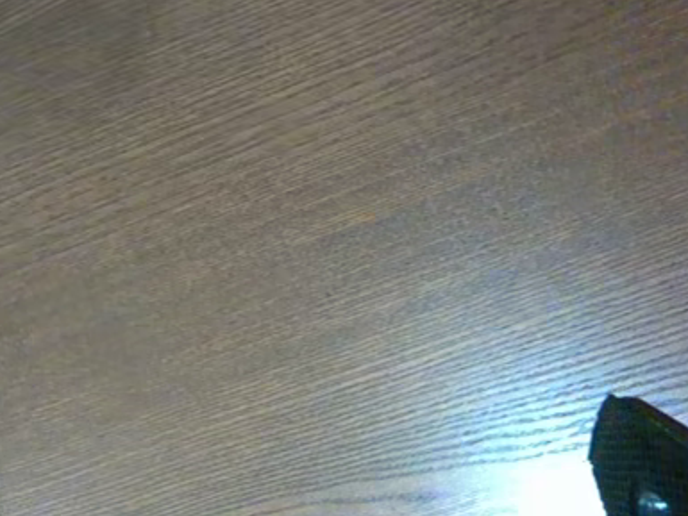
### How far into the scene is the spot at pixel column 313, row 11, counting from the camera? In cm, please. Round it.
Roughly 25 centimetres.

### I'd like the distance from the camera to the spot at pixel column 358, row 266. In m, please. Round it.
Roughly 0.27 metres.

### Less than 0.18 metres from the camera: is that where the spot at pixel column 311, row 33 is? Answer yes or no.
No.

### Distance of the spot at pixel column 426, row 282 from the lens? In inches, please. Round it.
Roughly 11 inches.

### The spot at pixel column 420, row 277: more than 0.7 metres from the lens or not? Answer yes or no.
No.

